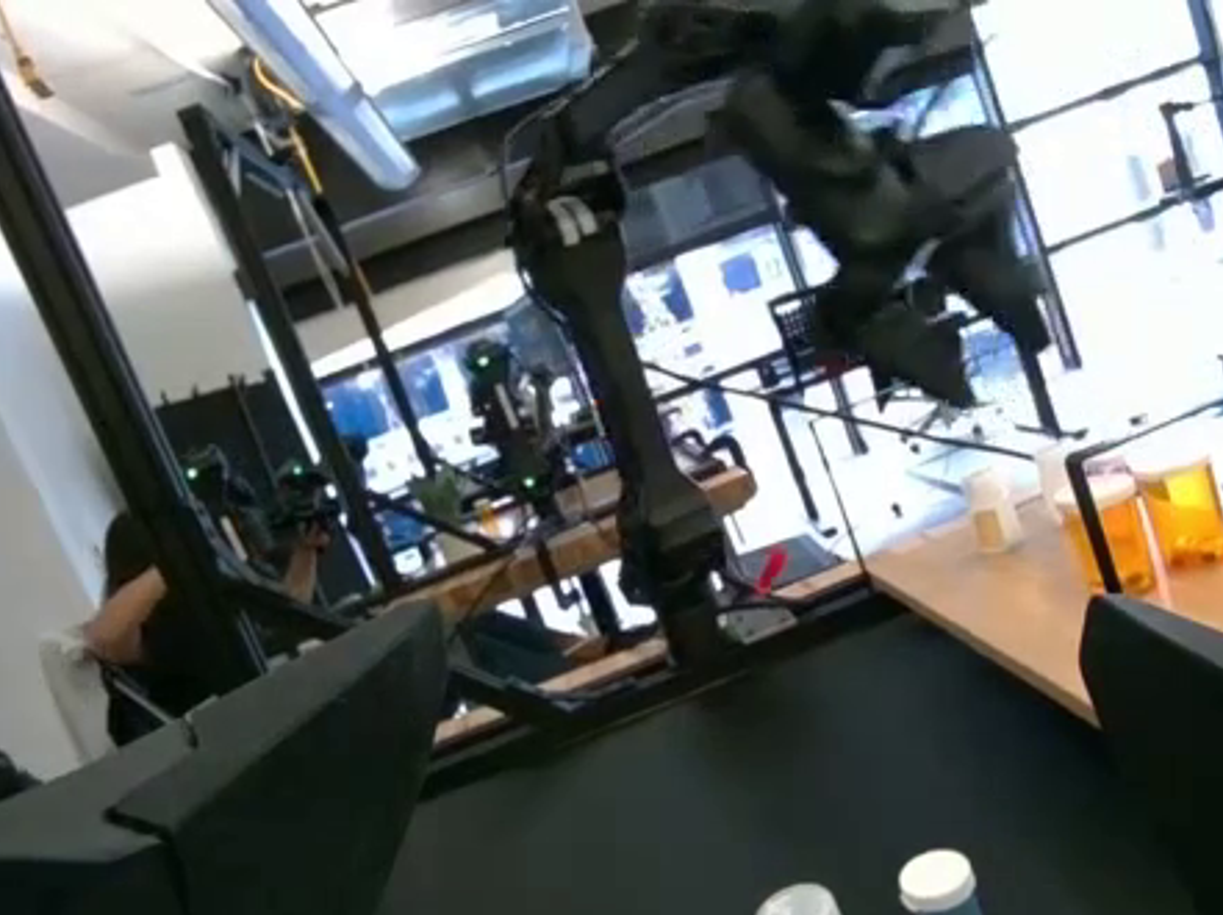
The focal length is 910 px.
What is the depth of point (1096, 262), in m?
4.17
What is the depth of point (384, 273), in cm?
426.7
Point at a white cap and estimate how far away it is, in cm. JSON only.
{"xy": [935, 874], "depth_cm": 32.7}
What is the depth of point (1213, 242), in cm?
399.2
